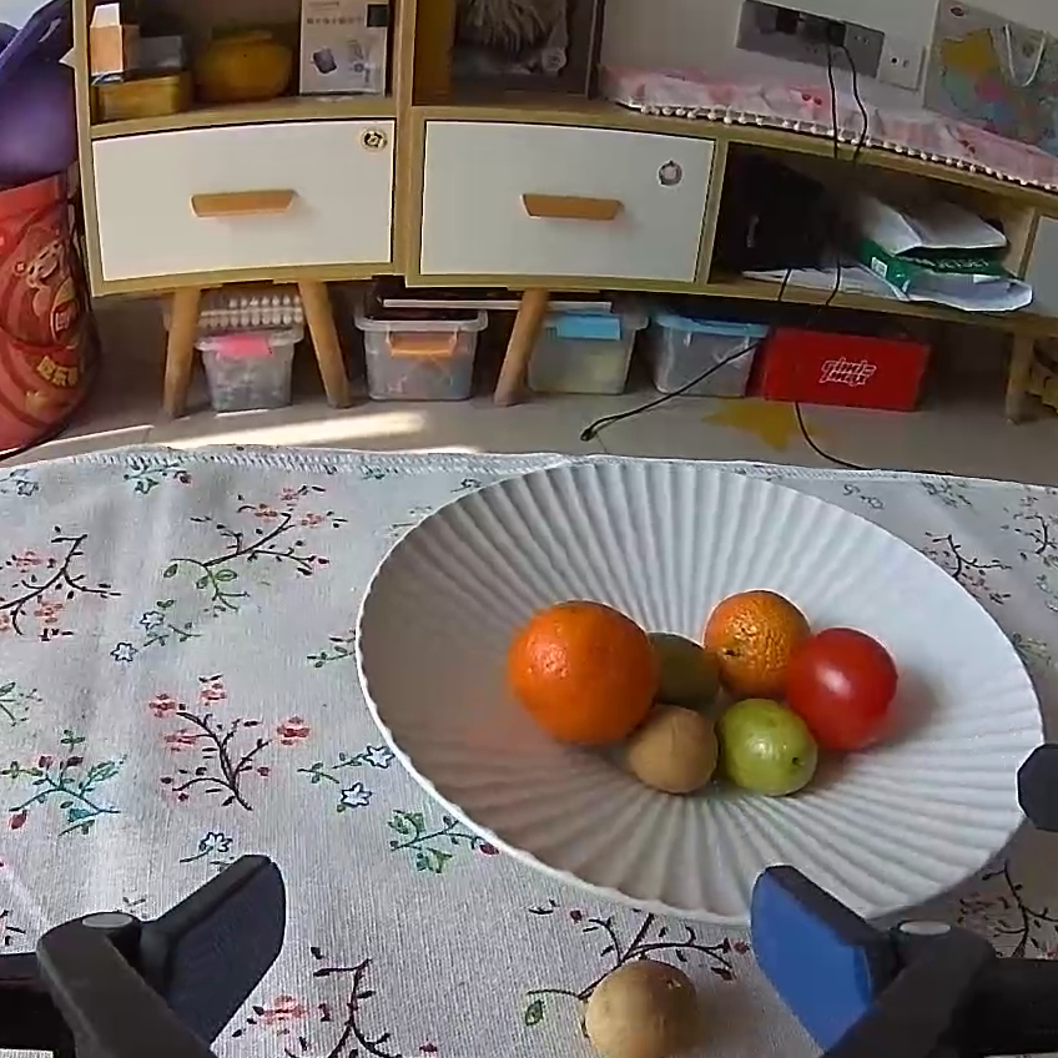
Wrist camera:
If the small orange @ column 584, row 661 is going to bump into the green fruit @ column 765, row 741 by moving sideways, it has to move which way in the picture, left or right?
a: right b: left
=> a
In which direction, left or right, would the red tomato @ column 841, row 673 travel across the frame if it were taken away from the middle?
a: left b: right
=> b
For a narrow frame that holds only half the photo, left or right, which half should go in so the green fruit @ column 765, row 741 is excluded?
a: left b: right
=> a
